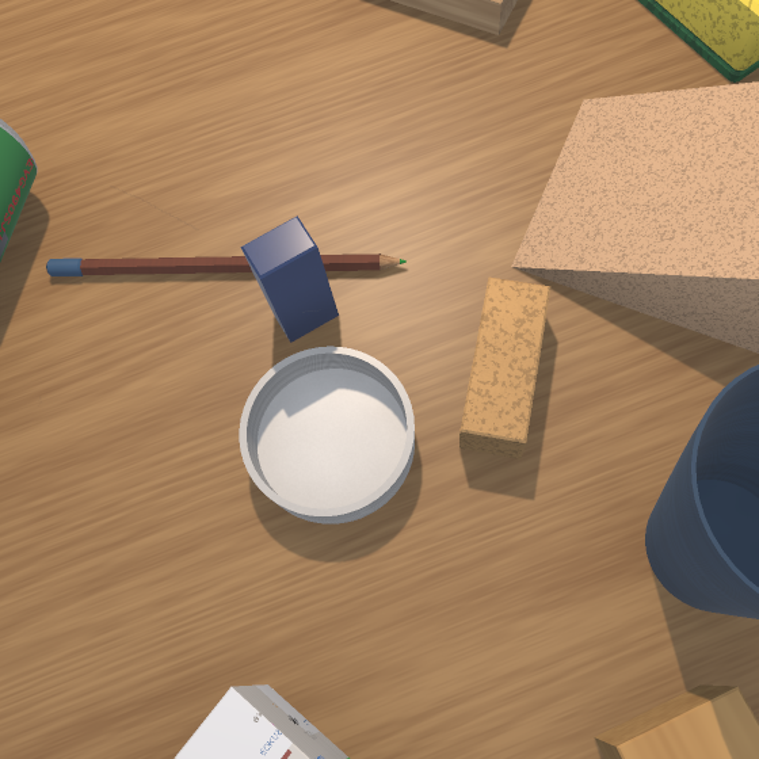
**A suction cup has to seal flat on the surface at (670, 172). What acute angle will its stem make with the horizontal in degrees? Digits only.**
59

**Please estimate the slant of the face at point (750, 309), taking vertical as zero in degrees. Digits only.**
0

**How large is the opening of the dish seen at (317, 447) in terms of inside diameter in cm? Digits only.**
6

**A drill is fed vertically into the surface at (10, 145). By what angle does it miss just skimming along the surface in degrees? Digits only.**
14

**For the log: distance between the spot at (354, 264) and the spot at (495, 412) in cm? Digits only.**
8

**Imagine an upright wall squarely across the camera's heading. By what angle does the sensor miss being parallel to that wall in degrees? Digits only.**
70

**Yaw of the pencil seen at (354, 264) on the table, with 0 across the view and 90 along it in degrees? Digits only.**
1

